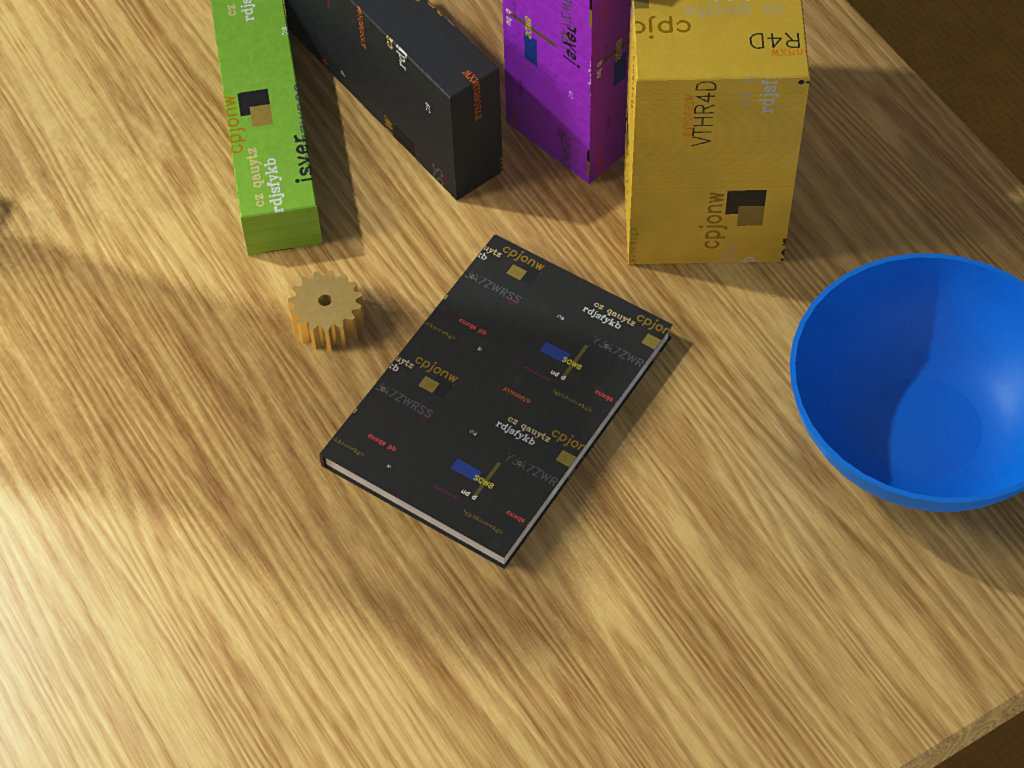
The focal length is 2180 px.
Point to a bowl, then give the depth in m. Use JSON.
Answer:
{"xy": [917, 380], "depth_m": 1.224}

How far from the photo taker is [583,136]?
50.18 inches

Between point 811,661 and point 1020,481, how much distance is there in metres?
0.15

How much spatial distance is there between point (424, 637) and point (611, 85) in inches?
13.28

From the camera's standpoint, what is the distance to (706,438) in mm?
1211

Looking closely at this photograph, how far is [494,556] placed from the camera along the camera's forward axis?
1.17 metres

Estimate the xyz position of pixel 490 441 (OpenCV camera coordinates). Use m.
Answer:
(-0.012, 0.032, 1.197)

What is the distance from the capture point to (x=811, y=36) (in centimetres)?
136.8

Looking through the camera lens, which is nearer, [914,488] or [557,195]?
[914,488]

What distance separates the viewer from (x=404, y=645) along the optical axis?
1146 mm

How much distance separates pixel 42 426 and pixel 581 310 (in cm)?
31.1

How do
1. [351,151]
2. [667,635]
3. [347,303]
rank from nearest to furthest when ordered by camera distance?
[667,635] → [347,303] → [351,151]

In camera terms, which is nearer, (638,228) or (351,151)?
(638,228)

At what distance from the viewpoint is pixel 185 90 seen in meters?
1.35

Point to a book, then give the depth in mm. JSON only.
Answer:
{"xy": [497, 399], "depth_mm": 1211}

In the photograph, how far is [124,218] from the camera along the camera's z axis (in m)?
1.30

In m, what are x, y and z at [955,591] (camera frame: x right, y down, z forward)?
(0.235, 0.110, 1.157)

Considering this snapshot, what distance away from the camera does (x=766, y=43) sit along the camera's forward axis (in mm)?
1148

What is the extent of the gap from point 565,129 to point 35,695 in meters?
0.45
